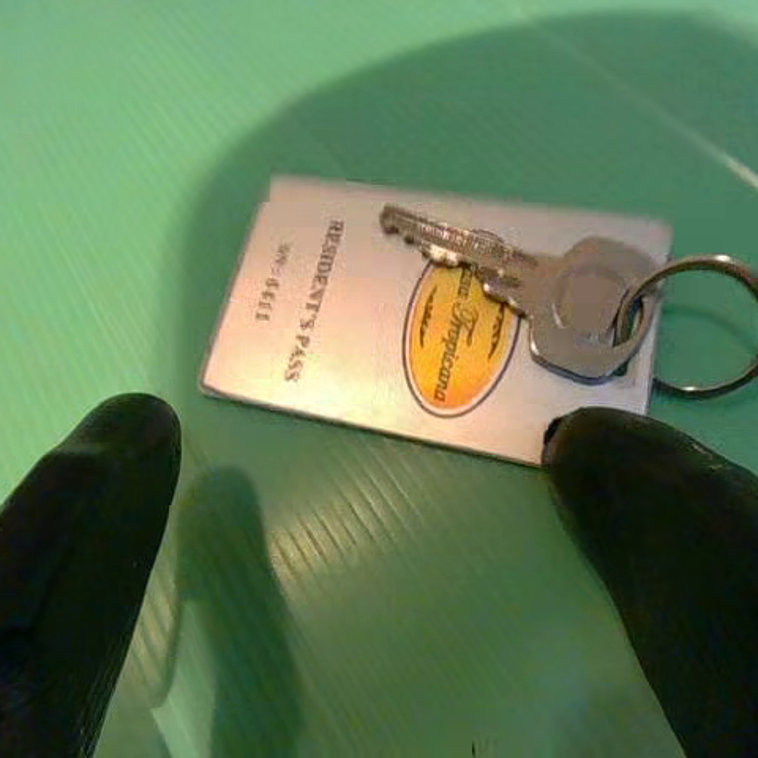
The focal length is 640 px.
To give the yellow oval logo more sideways clearance from the tag at x=343, y=330, which way should the yellow oval logo be slid in the image, right or left?
[A] left [B] right
Answer: [B] right
Would turning the camera left swing it toward or away from the silver key at x=567, y=296?
[A] away from [B] toward
Answer: [A] away from
Splitting the photo down the middle, which half would be wrong to throw away if the silver key at x=567, y=296 is needed, left or right?
[A] left [B] right
Answer: [B] right
If image x increased to the left instead, would the x of the yellow oval logo minus the x of the tag at x=343, y=330 be positive or negative?
[A] negative [B] positive
Answer: [A] negative
